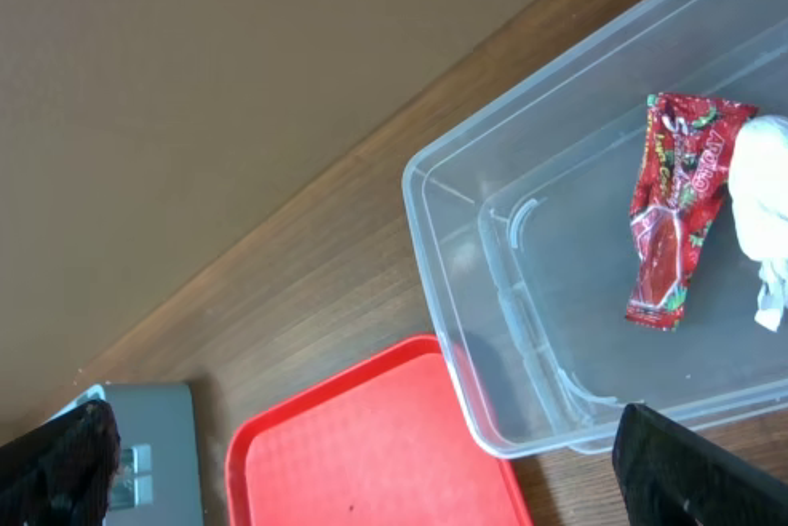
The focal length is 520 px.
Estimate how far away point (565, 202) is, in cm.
36.1
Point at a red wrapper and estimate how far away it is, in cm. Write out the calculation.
Pixel: (696, 123)
Edges: (663, 328), (704, 98)
Span in pixels = √((704 - 663)² + (328 - 98)²) = 234 px
True span ≈ 13.4 cm
Distance from the camera = focal length × true span / span in pixels = 520 × 13.4 / 234 = 29.8 cm
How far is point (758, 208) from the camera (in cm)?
26.2
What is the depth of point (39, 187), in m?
0.464
